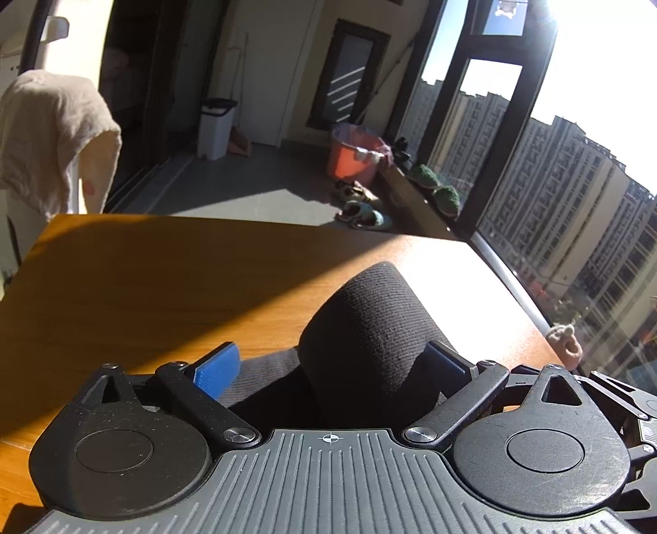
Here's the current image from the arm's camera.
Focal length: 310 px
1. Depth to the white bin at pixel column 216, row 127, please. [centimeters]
166 cm
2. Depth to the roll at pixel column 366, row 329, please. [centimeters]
14 cm
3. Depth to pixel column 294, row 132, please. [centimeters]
231 cm
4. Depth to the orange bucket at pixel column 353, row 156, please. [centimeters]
186 cm
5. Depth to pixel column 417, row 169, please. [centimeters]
174 cm
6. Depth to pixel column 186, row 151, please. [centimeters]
176 cm
